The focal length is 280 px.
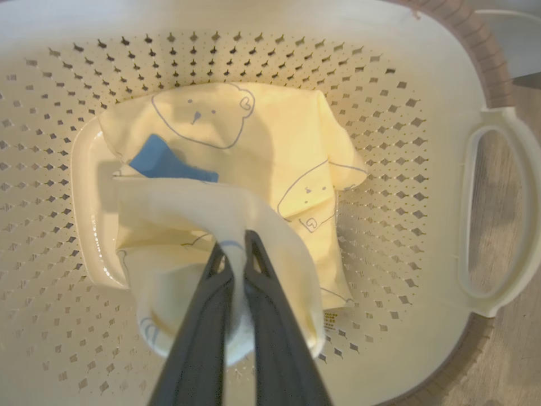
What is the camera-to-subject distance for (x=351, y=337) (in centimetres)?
19.1

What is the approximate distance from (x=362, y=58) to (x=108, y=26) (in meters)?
0.14

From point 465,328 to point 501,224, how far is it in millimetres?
315

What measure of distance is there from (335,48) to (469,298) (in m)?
0.15

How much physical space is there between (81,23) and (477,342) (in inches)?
10.02

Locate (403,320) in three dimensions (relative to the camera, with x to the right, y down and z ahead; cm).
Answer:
(7.9, 7.0, 17.1)

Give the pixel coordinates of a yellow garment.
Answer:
(163, 220)

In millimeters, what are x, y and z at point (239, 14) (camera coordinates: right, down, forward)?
(-16, -96, 136)

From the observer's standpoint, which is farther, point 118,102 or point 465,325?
point 118,102

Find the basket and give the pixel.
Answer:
(444, 84)

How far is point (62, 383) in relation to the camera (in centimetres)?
15.7

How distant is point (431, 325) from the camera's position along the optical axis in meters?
0.16

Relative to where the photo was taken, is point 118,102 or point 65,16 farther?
point 118,102

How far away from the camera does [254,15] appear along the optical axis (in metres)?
0.14

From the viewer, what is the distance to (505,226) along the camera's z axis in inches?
15.14

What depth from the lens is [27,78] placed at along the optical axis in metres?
0.15

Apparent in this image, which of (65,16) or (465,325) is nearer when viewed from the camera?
(65,16)

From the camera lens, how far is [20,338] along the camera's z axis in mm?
159

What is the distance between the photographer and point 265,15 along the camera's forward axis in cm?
13.7
